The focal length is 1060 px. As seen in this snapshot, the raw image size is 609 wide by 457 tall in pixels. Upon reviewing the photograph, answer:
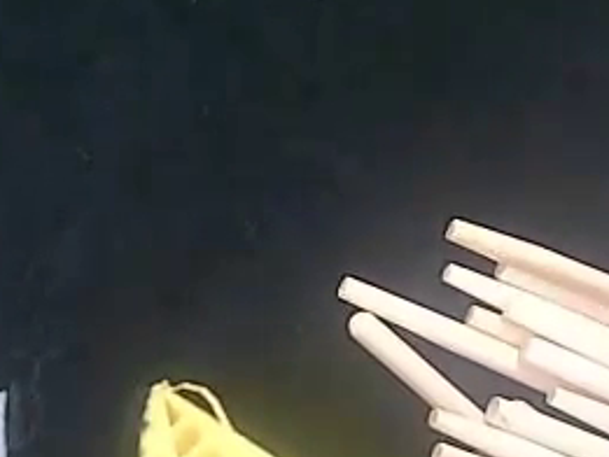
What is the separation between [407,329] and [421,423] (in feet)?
0.058

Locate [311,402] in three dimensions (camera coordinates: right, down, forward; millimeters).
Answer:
(1, 33, 202)

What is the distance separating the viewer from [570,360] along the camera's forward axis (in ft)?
0.696

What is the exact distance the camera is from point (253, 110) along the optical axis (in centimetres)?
20.7

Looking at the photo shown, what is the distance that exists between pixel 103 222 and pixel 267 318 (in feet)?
0.118

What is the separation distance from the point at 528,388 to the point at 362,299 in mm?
36

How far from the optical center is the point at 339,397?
0.204 m

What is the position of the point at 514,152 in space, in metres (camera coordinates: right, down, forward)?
(0.040, -0.015, 0.218)

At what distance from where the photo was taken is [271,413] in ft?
0.657

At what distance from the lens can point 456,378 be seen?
0.209m

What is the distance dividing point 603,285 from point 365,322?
4.6cm

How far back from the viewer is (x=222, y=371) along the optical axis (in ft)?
0.654

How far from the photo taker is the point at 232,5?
0.209 m

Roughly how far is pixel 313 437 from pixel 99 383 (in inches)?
1.64

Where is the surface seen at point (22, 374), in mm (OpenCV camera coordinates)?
(-52, 27, 191)

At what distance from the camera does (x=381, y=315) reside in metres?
0.207

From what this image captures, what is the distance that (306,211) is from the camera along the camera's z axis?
0.207m

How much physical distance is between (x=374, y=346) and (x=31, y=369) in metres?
0.065
